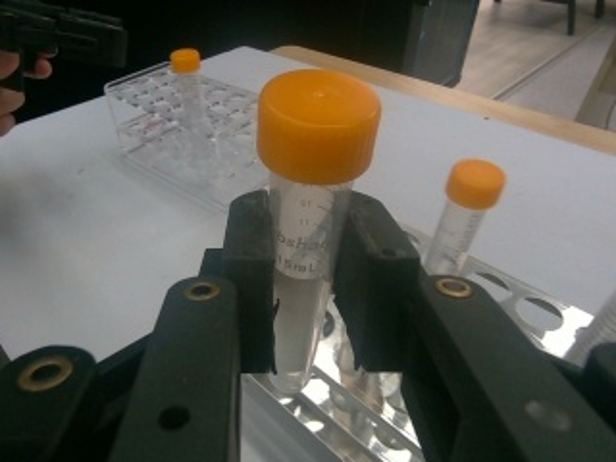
Operator: need width of the orange cap @ (320,108)
In cm, please. Round it.
Robot: 2 centimeters
Operator: distance camera the orange cap @ (320,108)
In cm, please. Round it.
Robot: 7 centimeters
